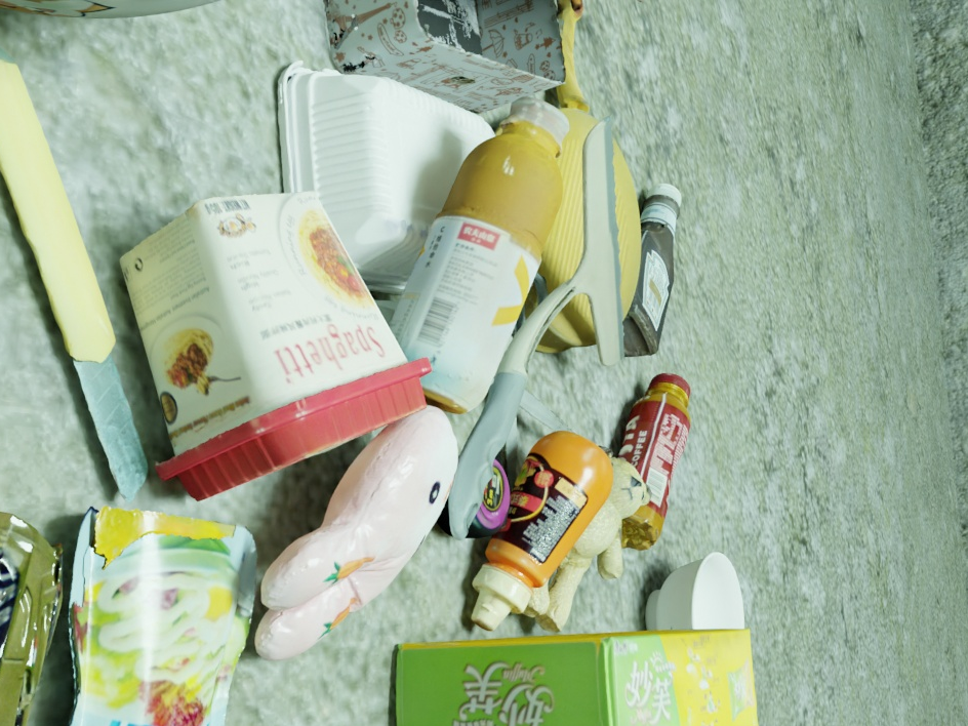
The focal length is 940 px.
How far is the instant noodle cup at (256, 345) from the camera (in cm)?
46.3
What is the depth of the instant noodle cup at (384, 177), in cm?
60.7
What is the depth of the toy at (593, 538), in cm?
72.2
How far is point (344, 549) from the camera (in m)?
0.49
